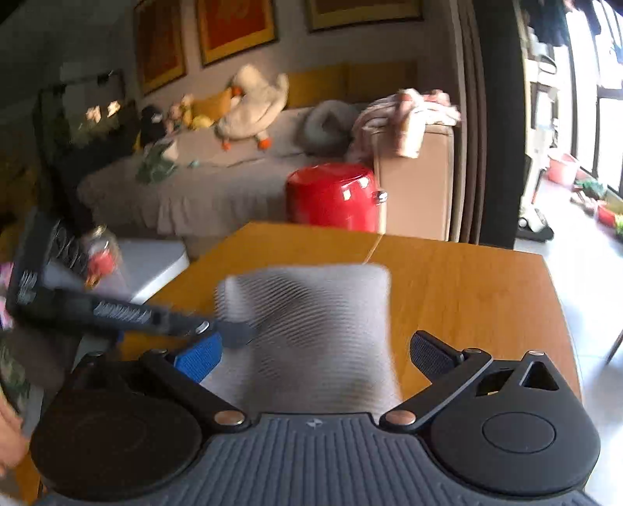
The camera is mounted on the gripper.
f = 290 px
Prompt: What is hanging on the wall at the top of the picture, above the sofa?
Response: Framed pictures

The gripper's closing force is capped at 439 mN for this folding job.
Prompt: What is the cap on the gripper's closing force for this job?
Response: 439 mN

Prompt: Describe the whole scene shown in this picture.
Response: A dark gripper reaches toward a folded grey textile on a wooden table in a living room. Behind it are a shiny red container and a sofa with a plush toy and cushions, with framed pictures on the wall above. Bright daylight comes in through windows on the right.

Prompt: does the red round container at 331,198 exceed 1 meter in distance from the camera
Response: No.

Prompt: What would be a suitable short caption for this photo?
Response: Gripper at a folded cloth in a living room

Prompt: Tell me how far into the scene the wooden table at 467,280 sits, measured from the camera.
Response: The wooden table at 467,280 sits about 0.33 meters away.

